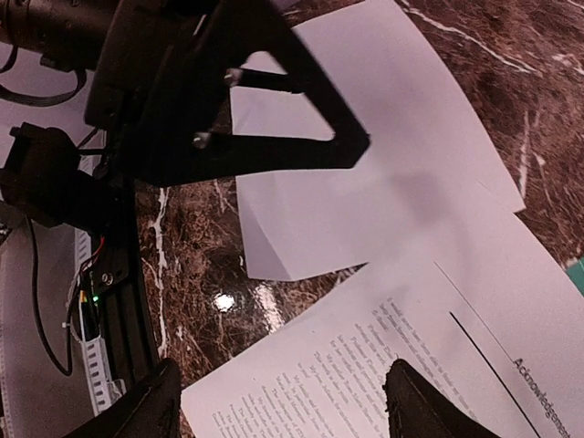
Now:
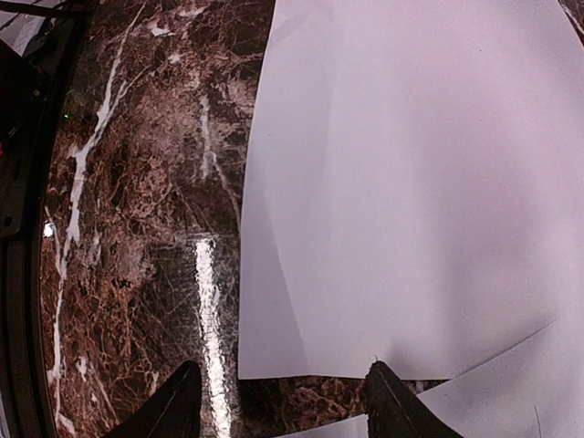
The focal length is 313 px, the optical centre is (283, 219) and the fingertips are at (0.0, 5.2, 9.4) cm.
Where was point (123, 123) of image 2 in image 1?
[175, 200]
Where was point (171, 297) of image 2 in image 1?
[220, 271]
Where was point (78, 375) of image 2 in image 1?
[178, 339]
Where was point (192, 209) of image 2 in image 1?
[221, 227]
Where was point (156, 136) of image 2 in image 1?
[195, 200]
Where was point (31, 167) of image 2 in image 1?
[128, 239]
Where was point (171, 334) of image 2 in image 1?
[224, 289]
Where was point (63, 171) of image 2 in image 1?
[147, 236]
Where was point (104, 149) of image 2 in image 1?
[169, 216]
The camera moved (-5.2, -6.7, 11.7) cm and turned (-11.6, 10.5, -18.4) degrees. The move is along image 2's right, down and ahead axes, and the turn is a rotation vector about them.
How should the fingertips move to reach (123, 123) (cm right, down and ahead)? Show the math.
Same point in image 1: (175, 200)
Lens distortion: too large to triangulate
Depth by eye ≈ 15.4 cm
Right of the camera ≈ -9.0 cm
Down from the camera ≈ -5.4 cm
From the fingertips = (right, down, depth) - fingertips = (-9.0, -5.4, 15.4) - (0.0, 5.2, 9.4) = (-9.0, -10.6, 6.0) cm
Would closing now pinch that exact spot? no
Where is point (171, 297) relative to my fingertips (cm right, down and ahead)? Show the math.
Same point in image 1: (220, 271)
Lens distortion: small
Without the rotation = (220, 271) rotated by (11.6, -10.5, 18.4) degrees = (155, 176)
Disparity in y = 176 - 297 = -121 px
Pixels from centre = 176 - 219 = -43 px
Depth = (focal length * move down - pixels from centre * move ahead) / disparity = (313 * (-6.7) - (-43) * 11.7) / (-121) = (-2097.1 - (-503.1)) / (-121) = -1594 / (-121) = 13.2 cm
Right of the camera ≈ -5.1 cm
Down from the camera ≈ 3.5 cm
From the fingertips = (right, down, depth) - fingertips = (-5.1, 3.5, 13.2) - (0.0, 5.2, 9.4) = (-5.1, -1.7, 3.8) cm
Would closing now pinch that exact spot? no
